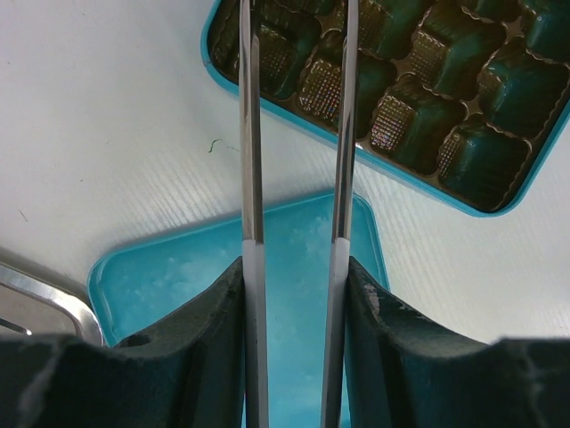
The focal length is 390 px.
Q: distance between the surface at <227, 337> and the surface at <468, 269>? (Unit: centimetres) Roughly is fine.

Around 23 cm, point to point.

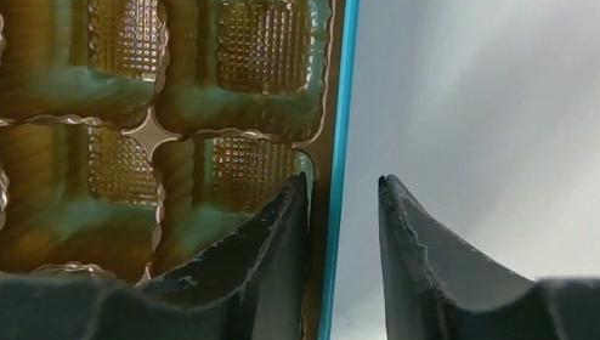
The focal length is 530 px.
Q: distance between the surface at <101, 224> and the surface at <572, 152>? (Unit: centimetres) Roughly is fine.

Around 16 cm, point to point.

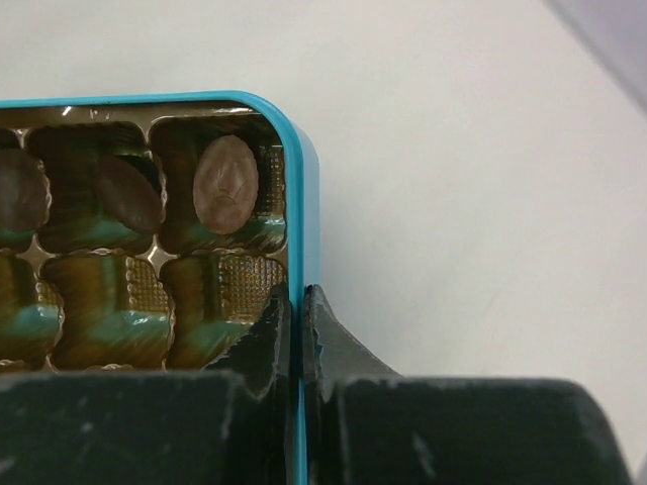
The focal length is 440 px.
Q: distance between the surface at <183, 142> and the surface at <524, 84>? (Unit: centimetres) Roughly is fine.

Around 31 cm, point to point.

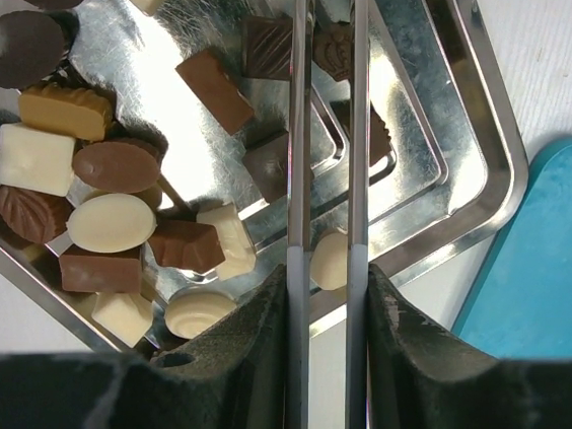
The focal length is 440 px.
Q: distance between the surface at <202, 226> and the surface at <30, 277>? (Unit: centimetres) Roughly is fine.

Around 9 cm, point to point.

